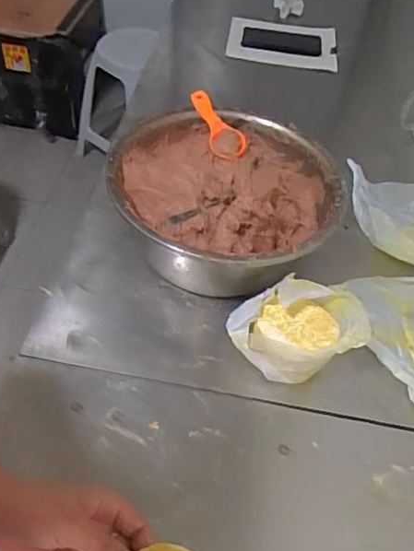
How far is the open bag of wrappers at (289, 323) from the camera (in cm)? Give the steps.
Edge pixels: (246, 359), (352, 294)
True size ~ 14.2 cm
Size in pixels = sqrt((352 - 246)**2 + (359 - 294)**2) = 124 px
Focal length ~ 530 px
Distance from the camera = focal length * true size / size in pixels = 530 * 14.2 / 124 = 60.7 cm
